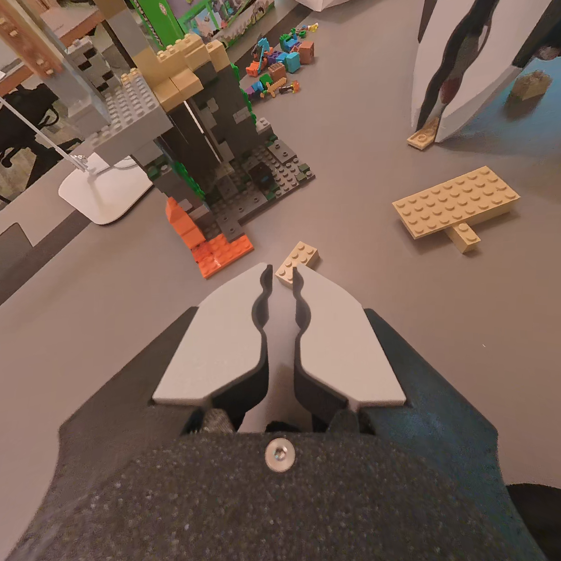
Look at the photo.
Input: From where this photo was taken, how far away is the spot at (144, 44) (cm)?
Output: 17.4 centimetres
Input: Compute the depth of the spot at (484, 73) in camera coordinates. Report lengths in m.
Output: 0.156 metres
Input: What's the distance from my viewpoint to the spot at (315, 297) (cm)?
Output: 10.0 centimetres
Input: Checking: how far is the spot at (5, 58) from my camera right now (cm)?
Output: 110.6 centimetres
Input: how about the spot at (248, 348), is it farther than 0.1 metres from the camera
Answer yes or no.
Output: no
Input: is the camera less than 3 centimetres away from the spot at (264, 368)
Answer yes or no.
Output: no
